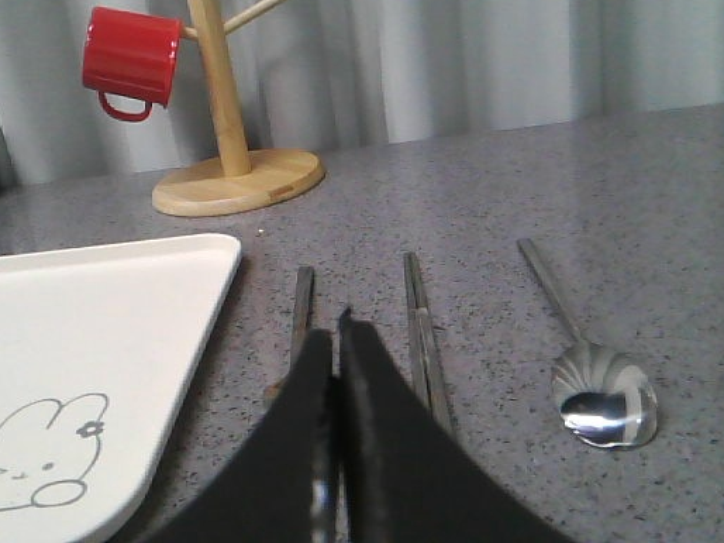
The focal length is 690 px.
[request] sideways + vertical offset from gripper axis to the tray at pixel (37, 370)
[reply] left: 0.152 m, down: 0.140 m
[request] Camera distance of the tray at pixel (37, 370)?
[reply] ~0.356 m
